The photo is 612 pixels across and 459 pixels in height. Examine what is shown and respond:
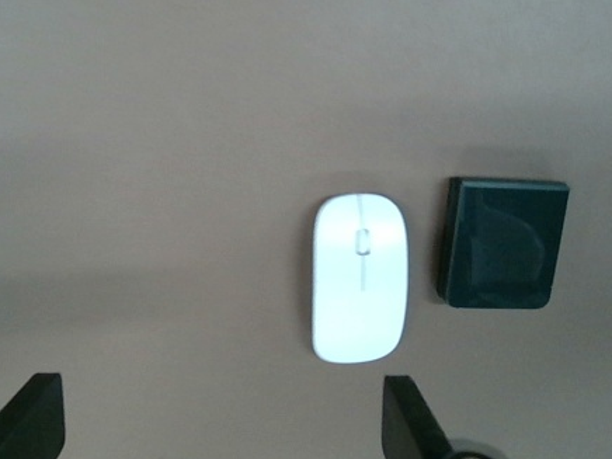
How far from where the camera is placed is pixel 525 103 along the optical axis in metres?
0.346

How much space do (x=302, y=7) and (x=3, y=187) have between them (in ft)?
0.672

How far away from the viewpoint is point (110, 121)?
306 mm

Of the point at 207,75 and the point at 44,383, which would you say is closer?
the point at 44,383

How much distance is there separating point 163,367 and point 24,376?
0.292ft

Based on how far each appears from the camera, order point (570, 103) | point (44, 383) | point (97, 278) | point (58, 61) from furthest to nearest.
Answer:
1. point (570, 103)
2. point (97, 278)
3. point (58, 61)
4. point (44, 383)

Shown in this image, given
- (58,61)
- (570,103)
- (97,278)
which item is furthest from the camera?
(570,103)

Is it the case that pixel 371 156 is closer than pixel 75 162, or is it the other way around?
pixel 75 162

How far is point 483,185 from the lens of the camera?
34.2cm

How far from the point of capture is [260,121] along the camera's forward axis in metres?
0.321

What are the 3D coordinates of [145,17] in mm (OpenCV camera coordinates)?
(-91, -120, 294)

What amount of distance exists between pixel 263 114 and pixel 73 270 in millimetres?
151

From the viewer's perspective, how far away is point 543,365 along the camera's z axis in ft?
1.314

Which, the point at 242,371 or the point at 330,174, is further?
the point at 242,371

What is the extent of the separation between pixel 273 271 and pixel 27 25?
0.204 m

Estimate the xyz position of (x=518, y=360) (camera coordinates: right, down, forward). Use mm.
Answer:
(146, 90, 396)

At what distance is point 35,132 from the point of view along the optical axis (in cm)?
30.0

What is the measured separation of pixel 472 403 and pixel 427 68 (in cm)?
23.4

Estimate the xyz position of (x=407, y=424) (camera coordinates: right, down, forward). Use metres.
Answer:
(0.023, 0.045, 0.130)

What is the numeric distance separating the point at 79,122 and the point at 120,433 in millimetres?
206

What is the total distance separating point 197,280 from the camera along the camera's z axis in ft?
1.119

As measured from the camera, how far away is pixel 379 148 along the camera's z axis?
338mm

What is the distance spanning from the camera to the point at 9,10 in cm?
28.1
